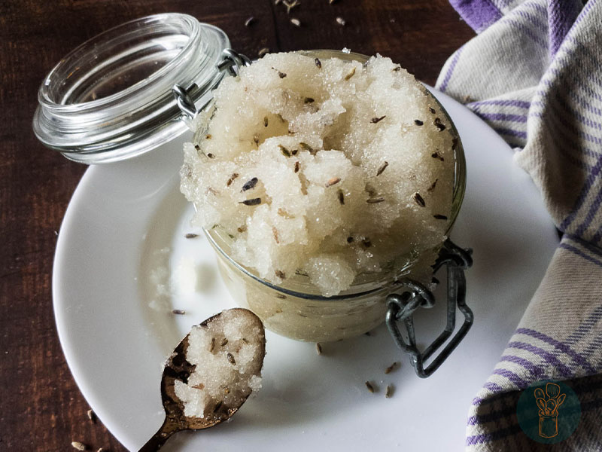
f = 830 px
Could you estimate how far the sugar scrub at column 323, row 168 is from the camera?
It's about 23.8 cm away.

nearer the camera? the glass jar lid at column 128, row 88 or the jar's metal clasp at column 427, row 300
The nearer one is the jar's metal clasp.

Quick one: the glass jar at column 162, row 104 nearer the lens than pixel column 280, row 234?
No.

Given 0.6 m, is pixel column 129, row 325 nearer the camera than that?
Yes.

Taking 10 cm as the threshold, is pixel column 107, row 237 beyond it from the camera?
Yes.

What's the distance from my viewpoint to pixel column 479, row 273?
I'd estimate 31.0 cm.

